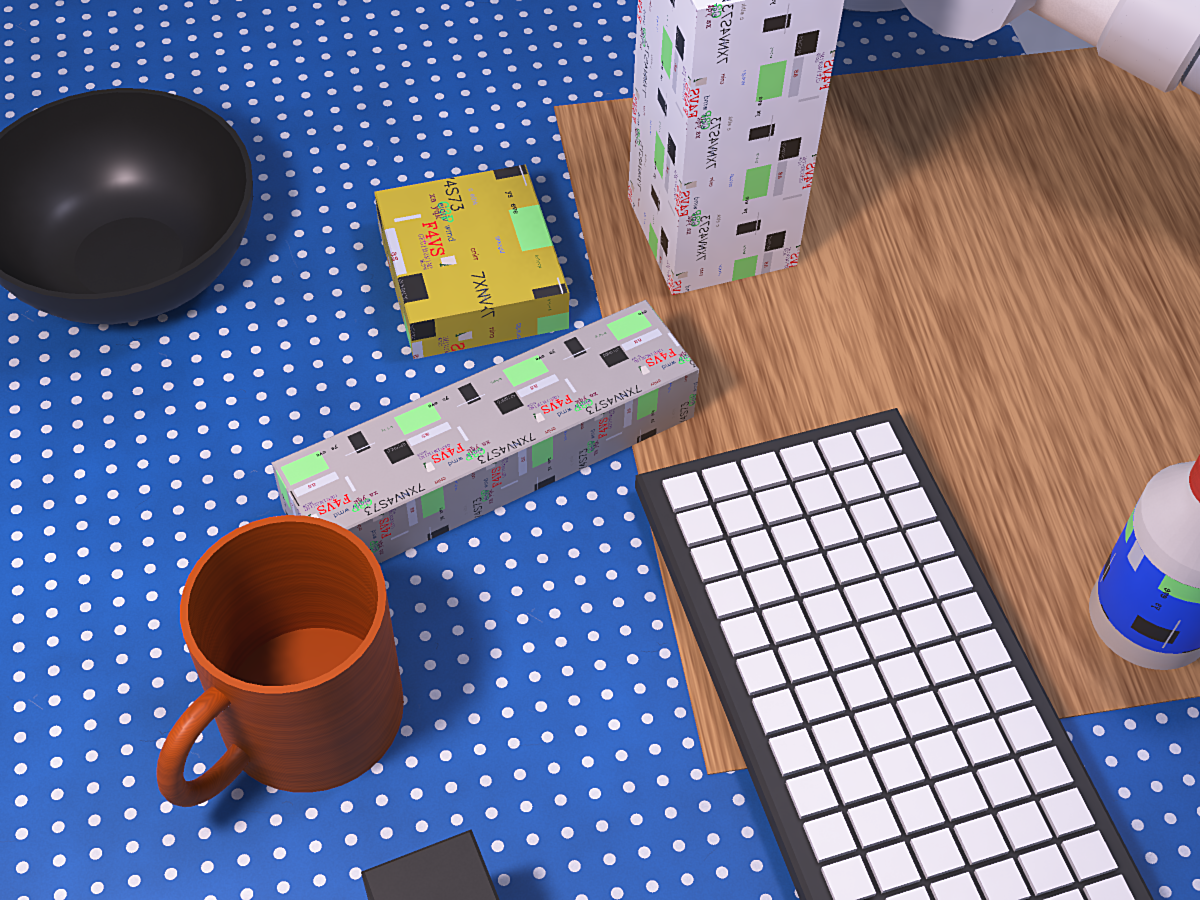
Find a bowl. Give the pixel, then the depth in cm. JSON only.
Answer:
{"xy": [119, 204], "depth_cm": 86.2}

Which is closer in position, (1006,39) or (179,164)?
(179,164)

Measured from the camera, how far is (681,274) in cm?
82.9

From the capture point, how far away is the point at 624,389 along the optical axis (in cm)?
75.8

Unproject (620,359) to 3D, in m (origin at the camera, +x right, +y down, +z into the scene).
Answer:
(0.009, -0.041, 0.768)

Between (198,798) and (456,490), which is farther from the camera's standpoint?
(456,490)

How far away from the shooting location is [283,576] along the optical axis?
0.687m

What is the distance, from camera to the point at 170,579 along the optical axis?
2.435ft

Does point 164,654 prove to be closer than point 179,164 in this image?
Yes

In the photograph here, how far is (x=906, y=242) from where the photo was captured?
86.4cm

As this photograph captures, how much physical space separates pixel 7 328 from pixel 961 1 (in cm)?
48.9

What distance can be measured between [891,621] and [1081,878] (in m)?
0.130

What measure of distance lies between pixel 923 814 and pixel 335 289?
1.266 ft

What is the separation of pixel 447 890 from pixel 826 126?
48.6 cm

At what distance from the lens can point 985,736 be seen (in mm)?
688

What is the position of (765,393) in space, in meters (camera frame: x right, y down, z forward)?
(0.080, -0.027, 0.807)

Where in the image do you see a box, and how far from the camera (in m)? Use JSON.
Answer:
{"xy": [472, 261], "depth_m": 0.814}

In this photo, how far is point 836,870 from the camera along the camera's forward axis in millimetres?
654

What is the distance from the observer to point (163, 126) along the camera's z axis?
0.852 metres
